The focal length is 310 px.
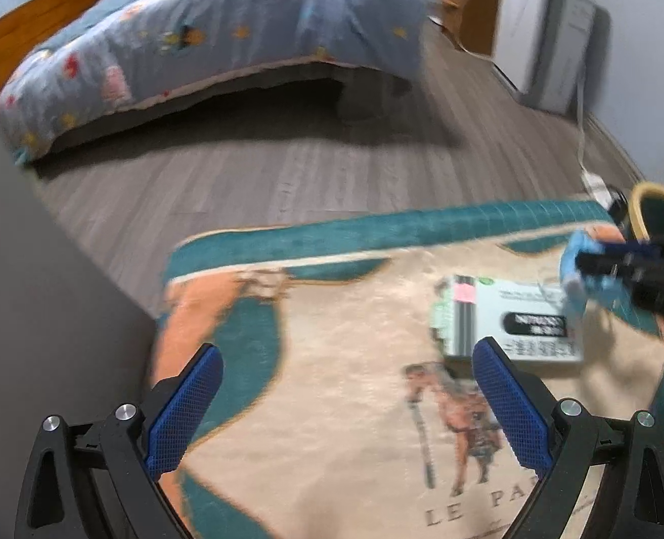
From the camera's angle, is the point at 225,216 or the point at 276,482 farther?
the point at 225,216

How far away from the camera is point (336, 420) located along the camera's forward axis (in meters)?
0.205

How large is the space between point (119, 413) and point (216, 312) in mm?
189

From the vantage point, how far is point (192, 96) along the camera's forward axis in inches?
30.52

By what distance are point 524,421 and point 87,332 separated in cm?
39.7

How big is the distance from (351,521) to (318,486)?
35 millimetres

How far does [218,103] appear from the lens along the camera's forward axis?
98.1cm

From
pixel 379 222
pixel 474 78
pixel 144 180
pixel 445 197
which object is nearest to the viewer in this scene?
pixel 379 222

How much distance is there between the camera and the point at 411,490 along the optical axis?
171mm

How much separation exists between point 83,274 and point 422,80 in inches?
47.35

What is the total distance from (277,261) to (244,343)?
76 millimetres

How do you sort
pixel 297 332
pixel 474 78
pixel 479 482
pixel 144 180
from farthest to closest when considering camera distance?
1. pixel 474 78
2. pixel 144 180
3. pixel 297 332
4. pixel 479 482

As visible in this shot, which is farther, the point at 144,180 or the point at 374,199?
the point at 144,180

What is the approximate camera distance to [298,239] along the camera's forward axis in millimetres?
280

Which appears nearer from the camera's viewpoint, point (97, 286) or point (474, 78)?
point (97, 286)

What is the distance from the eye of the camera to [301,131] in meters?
0.815

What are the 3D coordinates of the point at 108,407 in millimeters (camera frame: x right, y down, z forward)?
(-286, 178, 293)

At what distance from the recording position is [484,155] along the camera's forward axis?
2.335ft

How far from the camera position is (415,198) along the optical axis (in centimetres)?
63.7

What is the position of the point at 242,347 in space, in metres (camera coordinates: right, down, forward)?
(-0.072, 0.063, 0.238)

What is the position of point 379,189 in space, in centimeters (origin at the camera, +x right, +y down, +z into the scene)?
(10.2, -17.6, 66.1)

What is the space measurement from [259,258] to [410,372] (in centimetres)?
16.0

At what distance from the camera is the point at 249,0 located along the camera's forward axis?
542 millimetres
